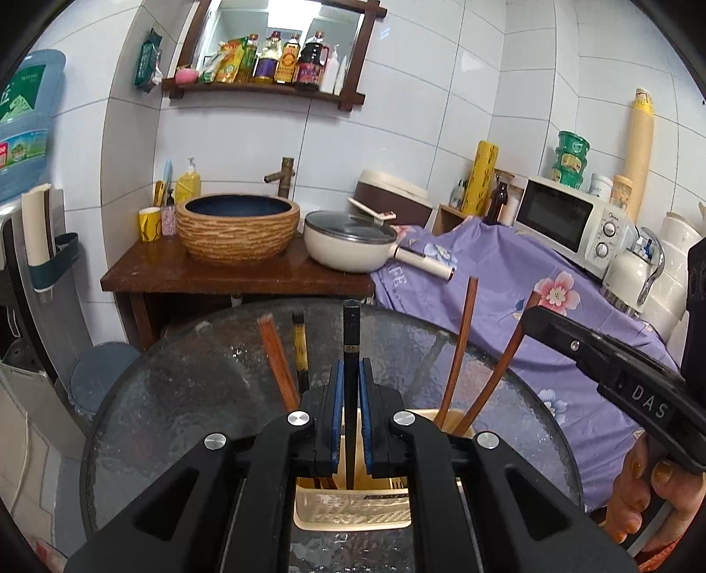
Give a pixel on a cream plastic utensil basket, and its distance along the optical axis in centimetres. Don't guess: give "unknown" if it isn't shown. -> (x=353, y=511), 16.5 cm
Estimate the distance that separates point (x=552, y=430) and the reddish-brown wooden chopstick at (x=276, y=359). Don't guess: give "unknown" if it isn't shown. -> 52.7 cm.
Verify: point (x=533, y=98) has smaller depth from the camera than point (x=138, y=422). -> No.
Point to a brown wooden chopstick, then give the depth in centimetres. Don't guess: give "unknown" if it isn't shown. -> (x=461, y=344), 19.8 cm
